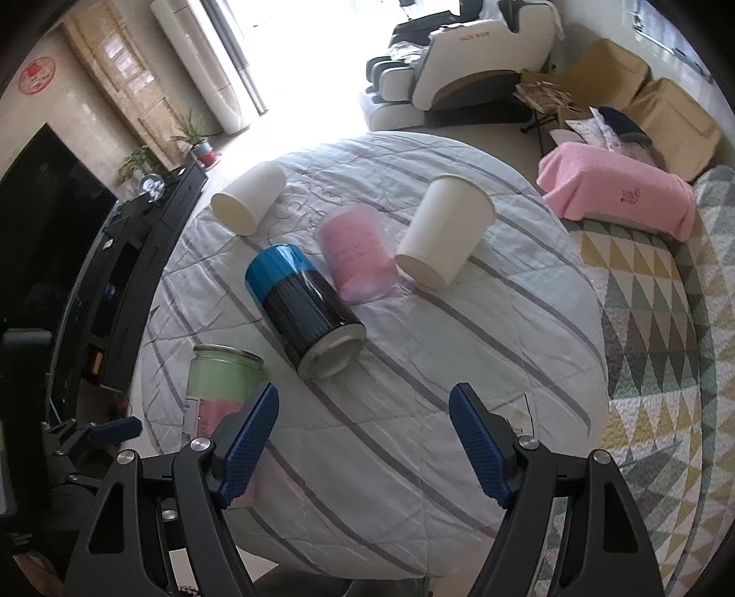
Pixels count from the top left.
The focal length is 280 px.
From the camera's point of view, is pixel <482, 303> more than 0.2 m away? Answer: Yes
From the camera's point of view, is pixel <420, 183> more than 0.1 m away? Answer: Yes
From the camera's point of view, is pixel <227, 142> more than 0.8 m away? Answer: Yes
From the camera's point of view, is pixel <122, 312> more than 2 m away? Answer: No
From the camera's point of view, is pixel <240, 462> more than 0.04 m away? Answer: Yes
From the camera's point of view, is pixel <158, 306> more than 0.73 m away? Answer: No
